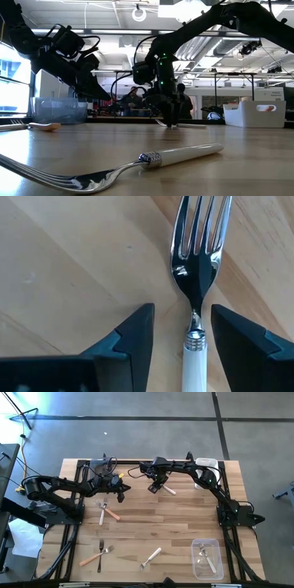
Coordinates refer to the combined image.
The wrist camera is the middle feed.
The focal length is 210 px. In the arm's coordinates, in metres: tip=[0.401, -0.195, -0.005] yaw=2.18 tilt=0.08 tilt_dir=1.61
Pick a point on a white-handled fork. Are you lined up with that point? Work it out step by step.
White-handled fork: at (201, 282)
Spot straight below the gripper: (187, 311)
Offset right in the image ≈ 0.005 m
Offset up in the image ≈ 0.019 m
Image right, in the arm's axes = (cos(yaw), sin(yaw)) = (cos(2.18), sin(2.18)) = (-0.572, 0.820)
Image up, in the arm's axes = (-sin(yaw), cos(yaw)) = (-0.820, -0.572)
Move = offset right * image right + offset up * image up = 0.005 * (-0.572, 0.820) + 0.019 * (-0.820, -0.572) = (-0.018, -0.007) m
Goal = tip + move = (0.401, -0.195) + (-0.018, -0.007) = (0.383, -0.202) m
Length of the move = sqrt((-0.018)^2 + (-0.007)^2) = 0.019 m
Lined up (within 0.02 m)? 0.019 < 0.02, so yes
